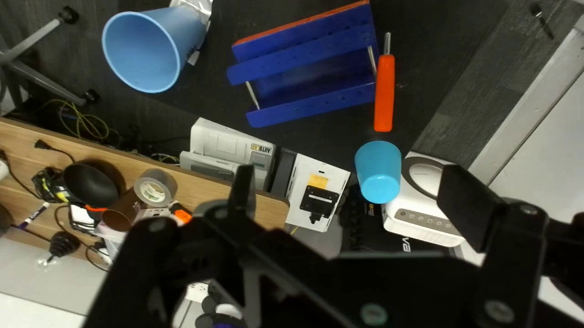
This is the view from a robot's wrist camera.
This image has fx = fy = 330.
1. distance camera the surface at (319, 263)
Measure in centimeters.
8.3 cm.
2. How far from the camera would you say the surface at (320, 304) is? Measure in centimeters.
7.5 cm.
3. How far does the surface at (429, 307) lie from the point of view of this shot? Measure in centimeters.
7.8 cm.
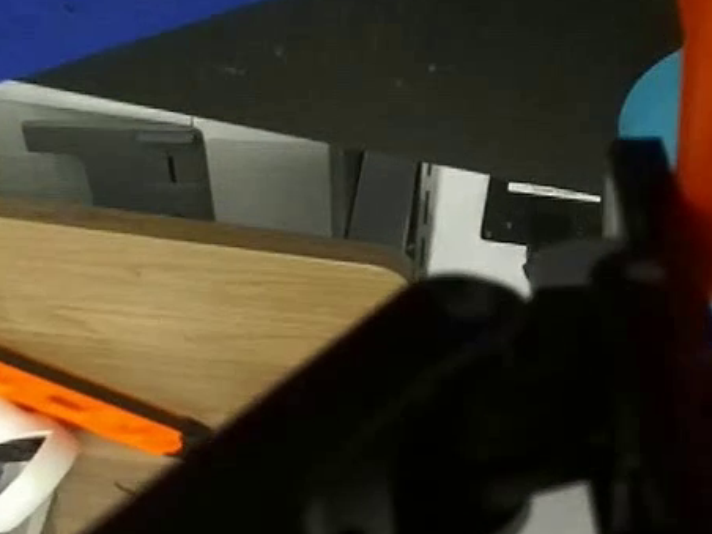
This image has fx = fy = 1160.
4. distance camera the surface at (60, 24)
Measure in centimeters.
26.0 cm.
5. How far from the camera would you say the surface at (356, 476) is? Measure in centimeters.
9.7 cm.
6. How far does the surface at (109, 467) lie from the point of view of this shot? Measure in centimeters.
98.9 cm.
